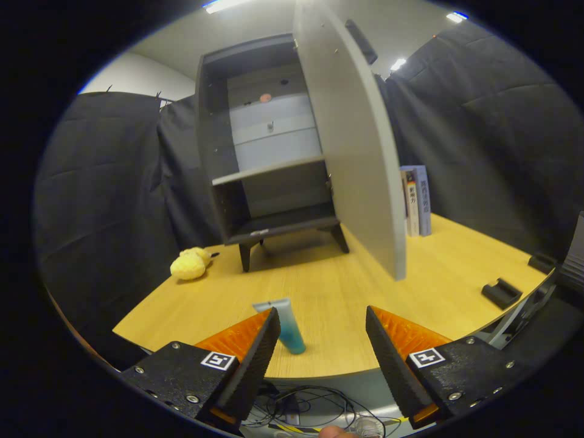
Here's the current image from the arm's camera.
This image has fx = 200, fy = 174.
Question: Looking at this photo, what's the depth of the wooden counter at [326, 292]? In centimeters, please. Round it. Number only.
Answer: 42

Question: Does the gap between the lens and the yellow plush toy at [191, 264] exceed 150 cm?
Answer: No

Question: Any idea how far the spot at [448, 106] is from the spot at [227, 177]? In centimeters, please. Round it. Number only.
Answer: 107

Question: camera to the spot at [448, 106] distance pls
In centimeters, please. Round it. Number only.
Answer: 57

Question: Please report the distance between the lens and the spot at [216, 115]. In centimeters, please. Round it. Number only.
Answer: 57

Question: Check which of the spot at [176, 179] and the spot at [222, 221] is farther from the camera.
Answer: spot at [176, 179]

